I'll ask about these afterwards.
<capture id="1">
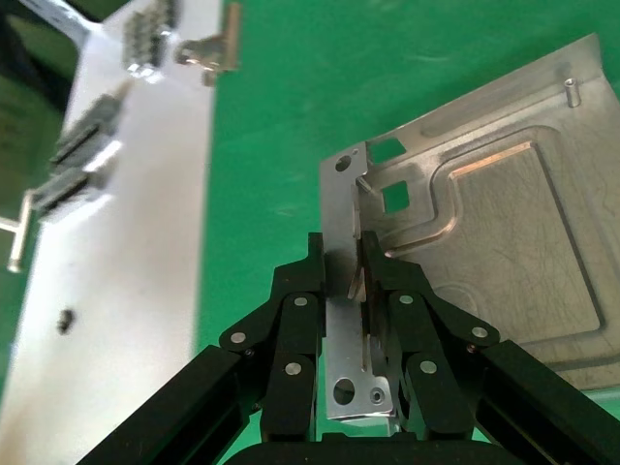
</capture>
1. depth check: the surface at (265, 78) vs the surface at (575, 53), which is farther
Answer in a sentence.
I'd go with the surface at (265, 78).
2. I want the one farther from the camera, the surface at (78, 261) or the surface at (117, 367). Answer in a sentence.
I'd go with the surface at (78, 261).
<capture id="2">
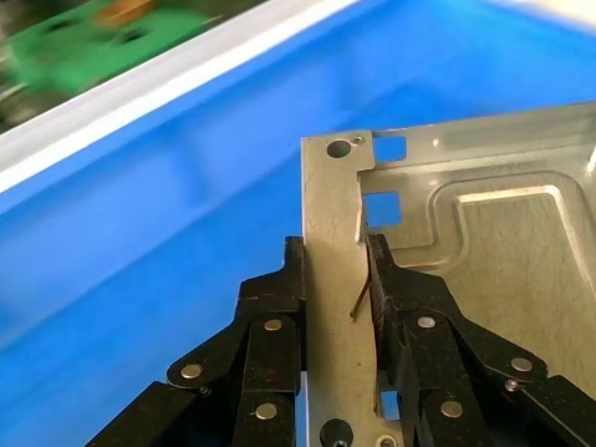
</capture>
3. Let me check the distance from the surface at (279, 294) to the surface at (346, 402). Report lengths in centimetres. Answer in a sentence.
My estimate is 3.6 centimetres.
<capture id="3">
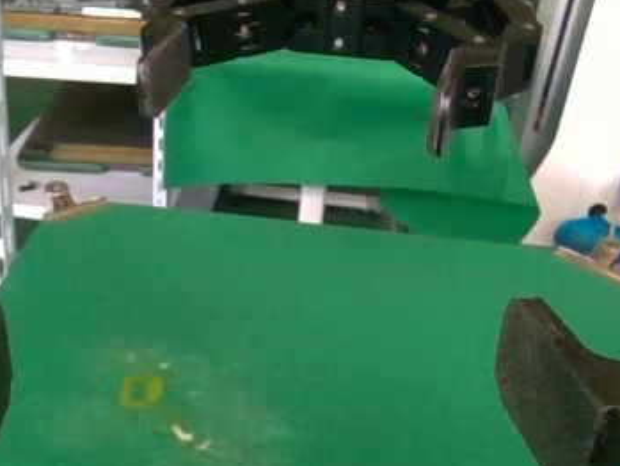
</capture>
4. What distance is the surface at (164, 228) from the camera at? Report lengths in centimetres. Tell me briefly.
Estimated at 73.8 centimetres.
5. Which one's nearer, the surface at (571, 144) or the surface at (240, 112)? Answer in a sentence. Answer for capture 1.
I'd say the surface at (571, 144).
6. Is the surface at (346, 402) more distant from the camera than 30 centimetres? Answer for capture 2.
No
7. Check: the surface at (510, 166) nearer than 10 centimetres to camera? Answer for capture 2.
No
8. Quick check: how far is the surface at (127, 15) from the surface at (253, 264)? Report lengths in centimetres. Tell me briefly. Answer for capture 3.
Roughly 91.0 centimetres.
